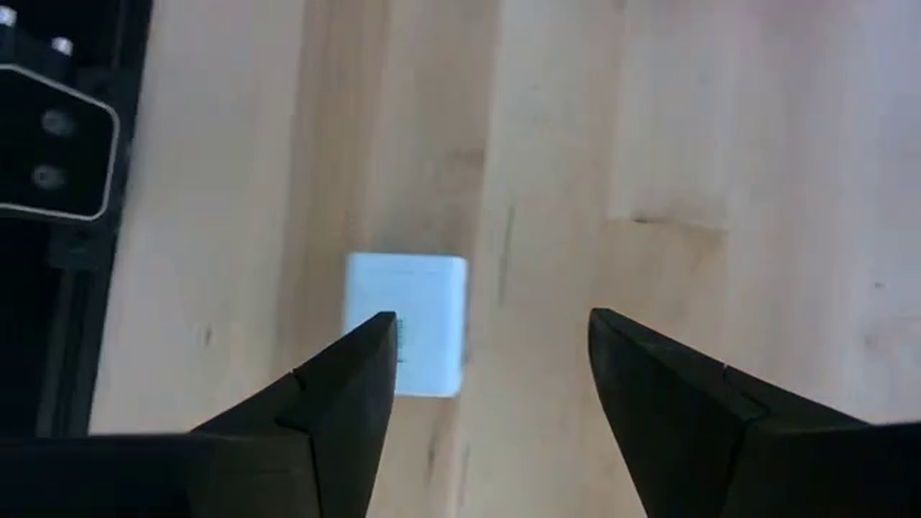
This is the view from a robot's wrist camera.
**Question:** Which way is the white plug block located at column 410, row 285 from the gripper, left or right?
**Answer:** Confirmed: left.

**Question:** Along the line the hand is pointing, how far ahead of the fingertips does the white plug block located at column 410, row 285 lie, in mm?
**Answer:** 37 millimeters.

